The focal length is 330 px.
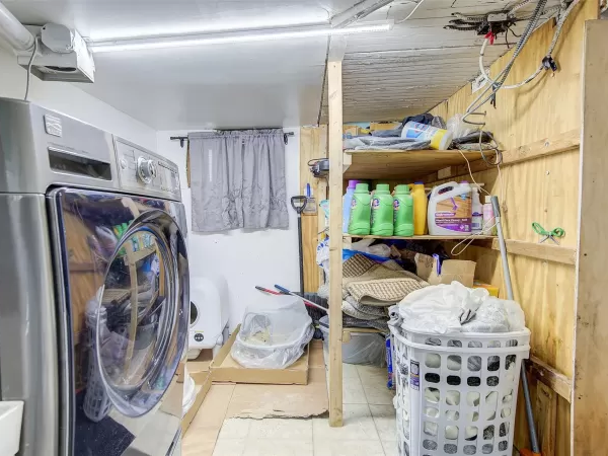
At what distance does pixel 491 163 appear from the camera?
1.75 m

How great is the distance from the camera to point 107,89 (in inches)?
79.4

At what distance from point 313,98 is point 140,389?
2045mm

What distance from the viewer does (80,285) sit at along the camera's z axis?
56 centimetres

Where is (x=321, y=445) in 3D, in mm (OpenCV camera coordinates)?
(84, 1067, 1611)

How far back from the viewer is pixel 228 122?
280 cm

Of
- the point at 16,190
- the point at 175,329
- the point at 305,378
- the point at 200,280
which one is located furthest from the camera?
the point at 200,280

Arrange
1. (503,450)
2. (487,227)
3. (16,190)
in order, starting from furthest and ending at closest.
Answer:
(487,227) → (503,450) → (16,190)

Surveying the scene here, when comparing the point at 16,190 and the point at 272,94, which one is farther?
the point at 272,94

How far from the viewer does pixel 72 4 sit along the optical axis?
117 centimetres

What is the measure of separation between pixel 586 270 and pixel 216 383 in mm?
2094

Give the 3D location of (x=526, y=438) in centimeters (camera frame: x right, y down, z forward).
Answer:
(96, 91, 146)

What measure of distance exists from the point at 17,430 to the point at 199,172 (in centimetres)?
265

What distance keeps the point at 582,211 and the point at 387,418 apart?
140 centimetres

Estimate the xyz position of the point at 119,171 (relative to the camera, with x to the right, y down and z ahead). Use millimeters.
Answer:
(-418, -127, 722)

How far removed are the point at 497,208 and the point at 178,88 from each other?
1946 mm

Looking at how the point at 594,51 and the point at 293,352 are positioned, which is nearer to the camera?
the point at 594,51

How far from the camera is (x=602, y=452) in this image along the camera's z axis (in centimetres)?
111

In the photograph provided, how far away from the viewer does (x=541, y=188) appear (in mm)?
1419

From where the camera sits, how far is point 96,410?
0.61 m

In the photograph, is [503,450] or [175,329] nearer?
[175,329]

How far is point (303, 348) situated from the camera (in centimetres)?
245

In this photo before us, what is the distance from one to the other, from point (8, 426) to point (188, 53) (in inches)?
62.9
